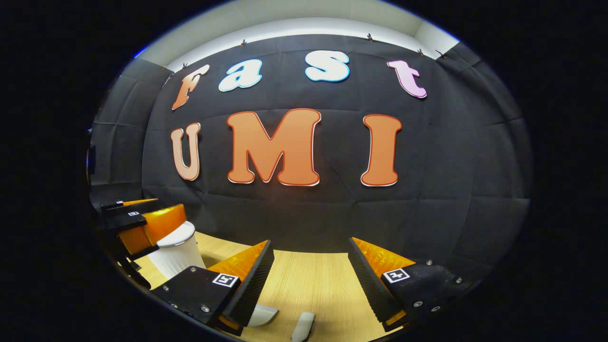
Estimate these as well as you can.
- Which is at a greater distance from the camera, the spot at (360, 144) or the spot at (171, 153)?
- The spot at (171, 153).
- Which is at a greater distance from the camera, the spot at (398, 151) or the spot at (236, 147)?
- The spot at (236, 147).
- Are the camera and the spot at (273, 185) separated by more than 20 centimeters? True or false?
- True.
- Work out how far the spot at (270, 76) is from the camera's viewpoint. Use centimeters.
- 37.8 centimeters.
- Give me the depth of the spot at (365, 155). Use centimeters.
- 42.0 centimeters.
